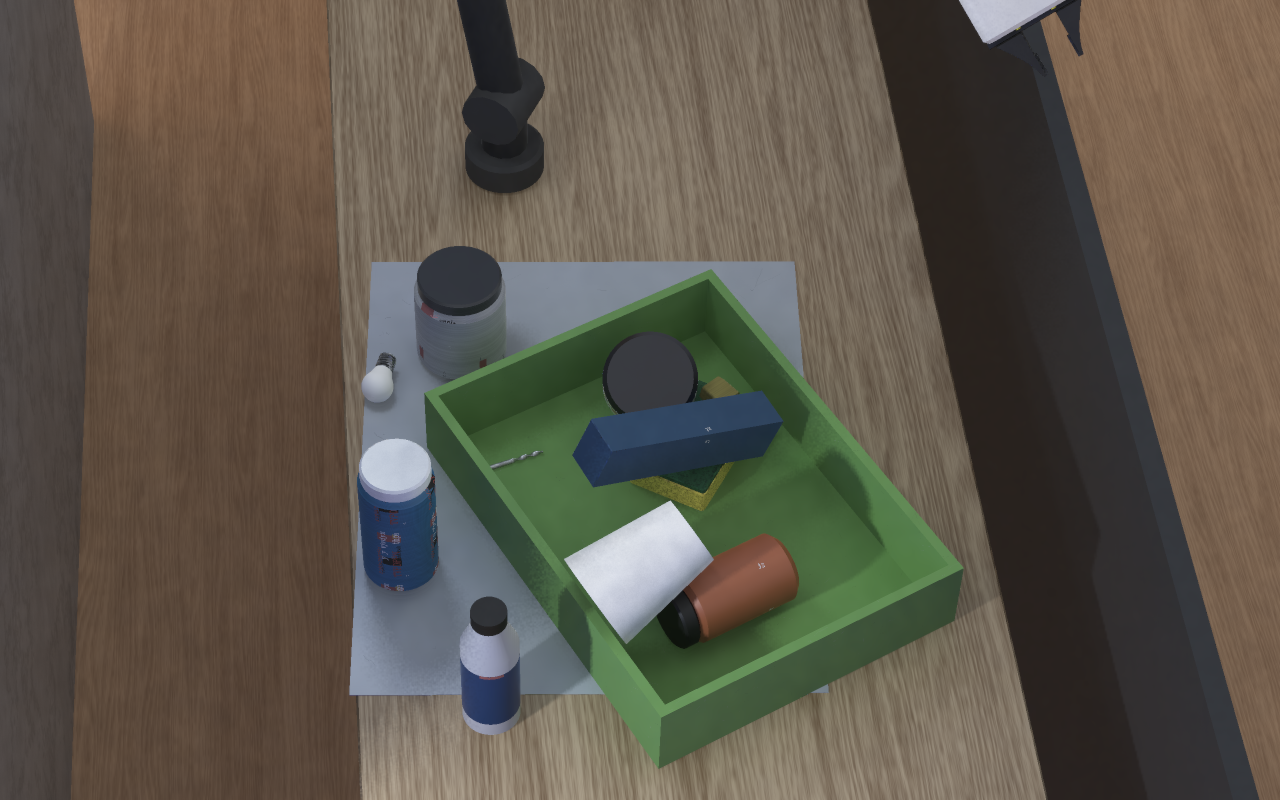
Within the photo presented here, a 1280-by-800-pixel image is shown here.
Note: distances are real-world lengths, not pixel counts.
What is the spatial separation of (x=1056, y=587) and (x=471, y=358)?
0.599 meters

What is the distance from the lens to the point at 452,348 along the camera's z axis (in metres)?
2.608

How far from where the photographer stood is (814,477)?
2579 mm

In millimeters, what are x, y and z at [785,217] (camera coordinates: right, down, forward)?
(142, -178, 2795)

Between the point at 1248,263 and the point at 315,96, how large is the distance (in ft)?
4.396

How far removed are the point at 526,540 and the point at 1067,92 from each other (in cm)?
195.4

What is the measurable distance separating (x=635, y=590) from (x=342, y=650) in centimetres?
120.6

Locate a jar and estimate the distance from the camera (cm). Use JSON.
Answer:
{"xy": [398, 515], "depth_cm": 240.2}

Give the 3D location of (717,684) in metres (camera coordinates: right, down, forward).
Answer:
(0.063, 0.232, 2.342)

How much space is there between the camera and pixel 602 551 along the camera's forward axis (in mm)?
2371

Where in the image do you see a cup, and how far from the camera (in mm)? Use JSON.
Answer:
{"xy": [640, 568], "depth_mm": 2359}

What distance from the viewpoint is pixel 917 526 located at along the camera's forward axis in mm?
2453

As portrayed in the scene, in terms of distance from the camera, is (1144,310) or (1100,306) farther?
(1144,310)

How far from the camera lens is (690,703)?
2.330 meters

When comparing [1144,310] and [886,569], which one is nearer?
[886,569]

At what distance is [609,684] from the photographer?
240.3 cm

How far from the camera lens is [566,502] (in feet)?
8.378

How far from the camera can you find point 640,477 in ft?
8.111

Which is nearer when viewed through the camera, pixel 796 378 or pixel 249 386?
pixel 796 378
